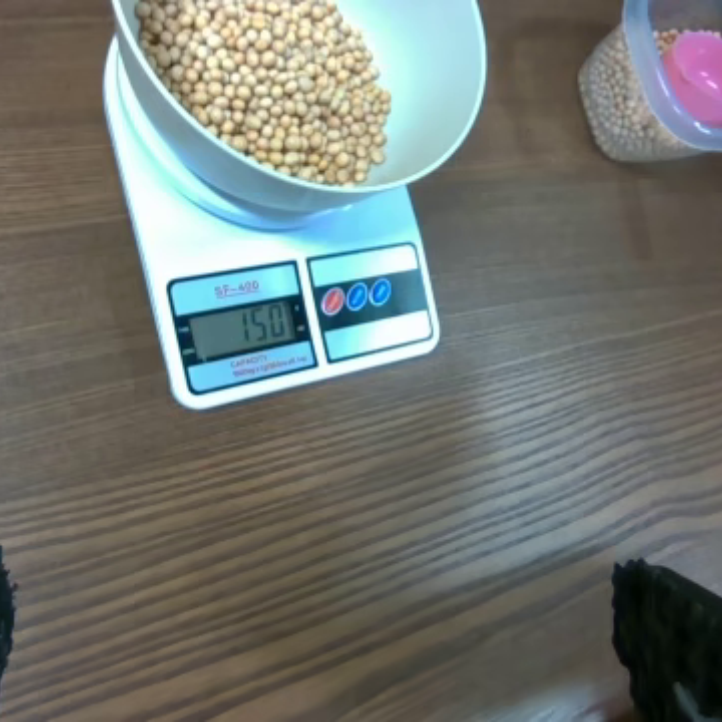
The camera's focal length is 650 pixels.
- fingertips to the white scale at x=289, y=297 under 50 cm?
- Yes
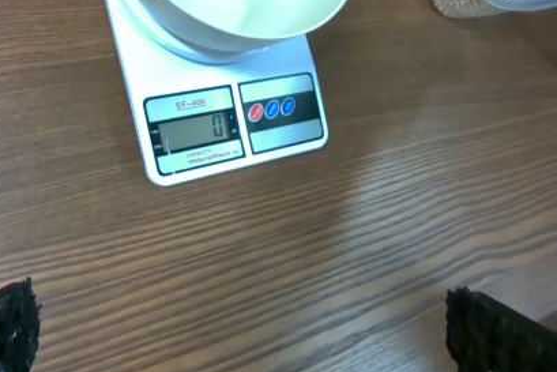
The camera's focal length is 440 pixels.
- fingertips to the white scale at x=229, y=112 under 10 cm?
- No
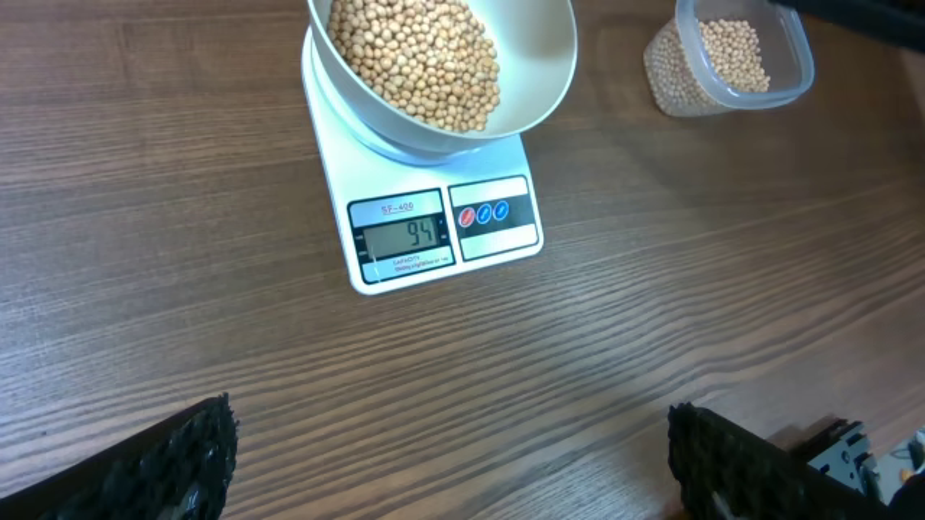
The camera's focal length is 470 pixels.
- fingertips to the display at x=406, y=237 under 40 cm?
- Yes
